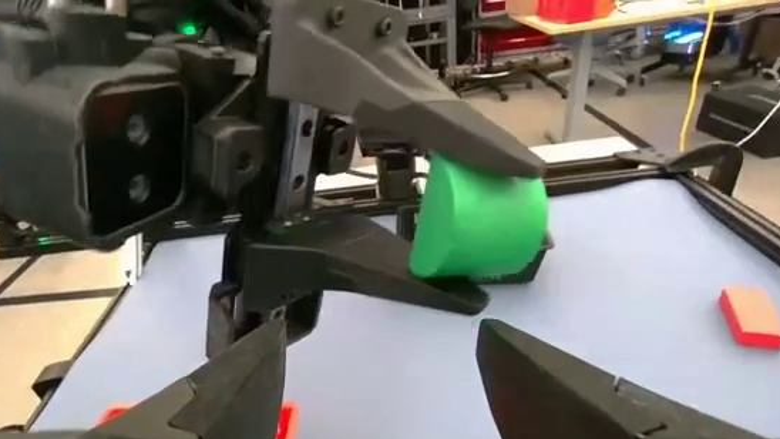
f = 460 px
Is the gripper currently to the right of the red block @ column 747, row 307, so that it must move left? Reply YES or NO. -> NO
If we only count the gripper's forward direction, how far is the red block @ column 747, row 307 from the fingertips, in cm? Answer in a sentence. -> The remaining forward travel before the fingers are even with the red block @ column 747, row 307 is 25.0cm.
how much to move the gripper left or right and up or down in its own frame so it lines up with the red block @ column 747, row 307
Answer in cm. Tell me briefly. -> The gripper should go 33.5cm right and 11.7cm down.
